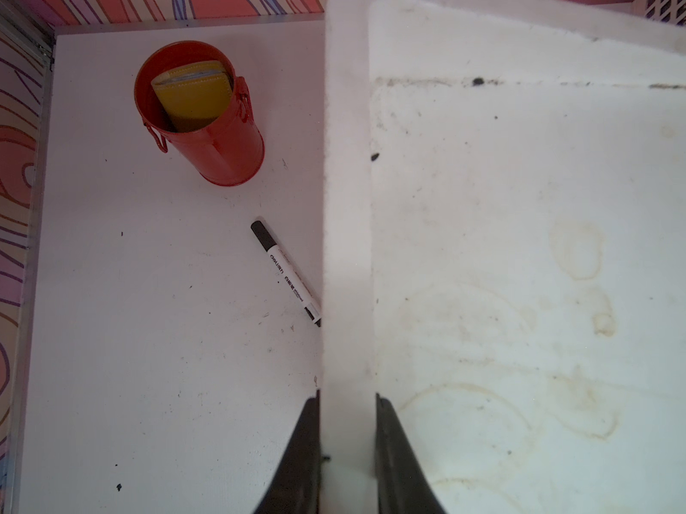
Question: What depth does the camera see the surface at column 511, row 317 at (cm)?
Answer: 11.5

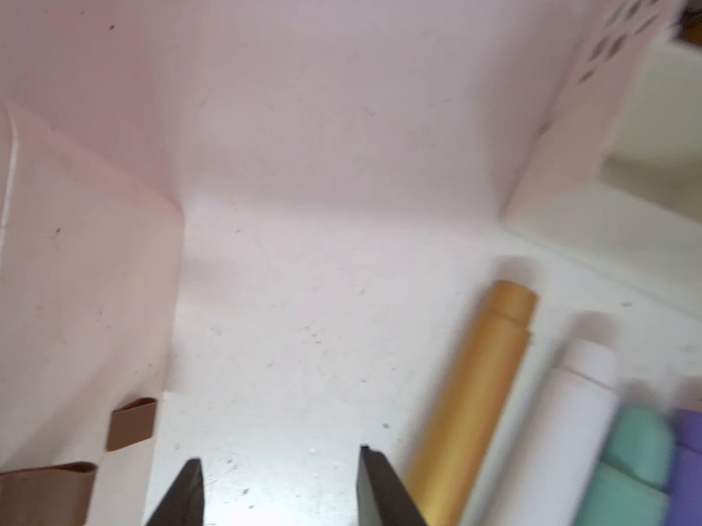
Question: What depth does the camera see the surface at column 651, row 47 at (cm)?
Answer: 19.3

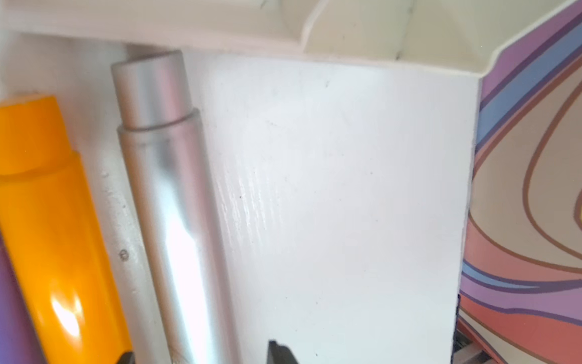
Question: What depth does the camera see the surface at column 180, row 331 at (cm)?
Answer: 12.8

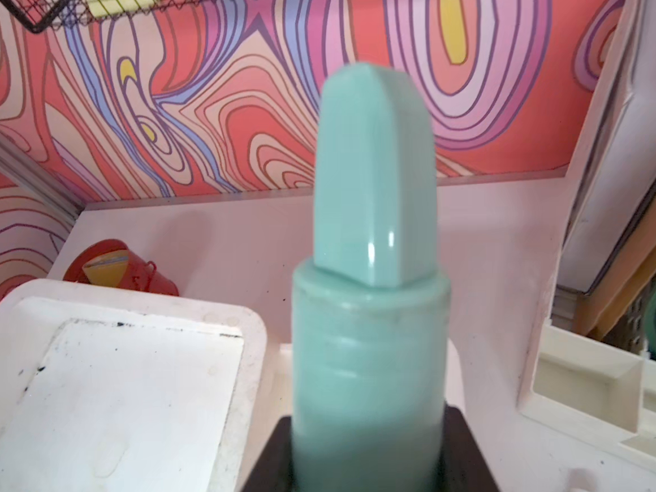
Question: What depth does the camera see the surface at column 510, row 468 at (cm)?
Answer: 38.7

